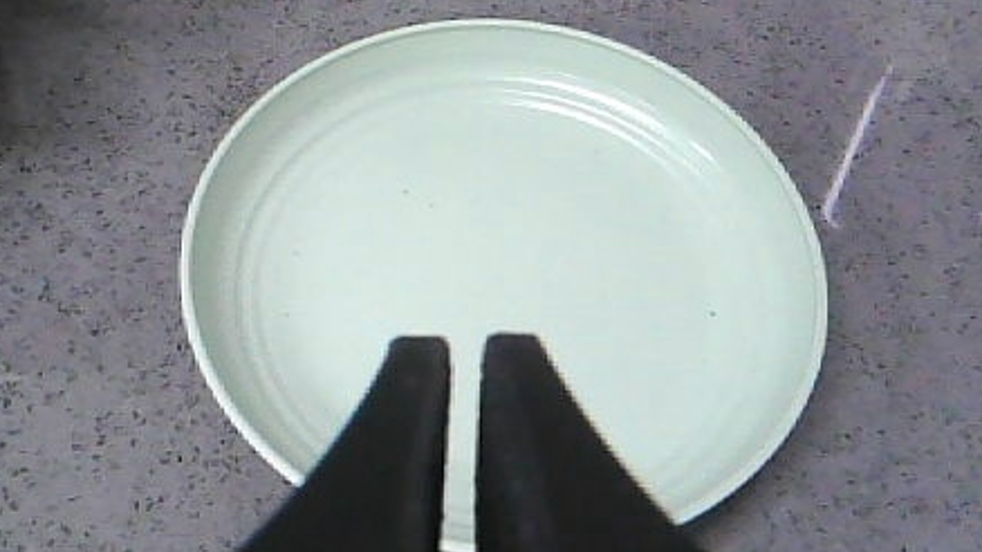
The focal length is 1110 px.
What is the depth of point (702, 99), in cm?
38.9
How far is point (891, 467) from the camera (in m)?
0.333
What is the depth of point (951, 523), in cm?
32.3
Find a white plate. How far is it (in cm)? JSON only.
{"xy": [456, 180], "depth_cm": 38.5}
